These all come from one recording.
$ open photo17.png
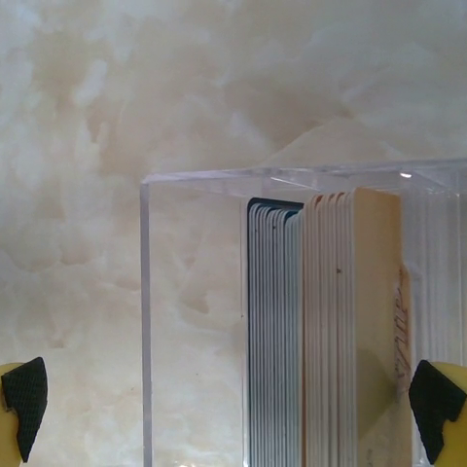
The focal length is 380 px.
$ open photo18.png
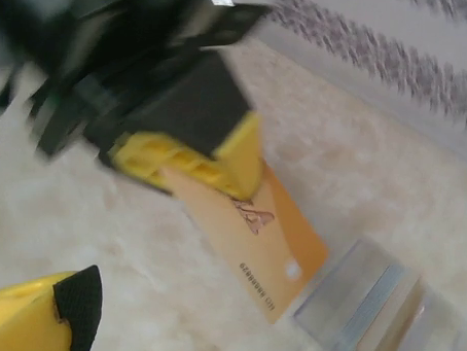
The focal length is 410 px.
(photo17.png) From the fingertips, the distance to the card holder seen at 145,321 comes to ninety-four millimetres.
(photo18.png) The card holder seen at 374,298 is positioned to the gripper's right.
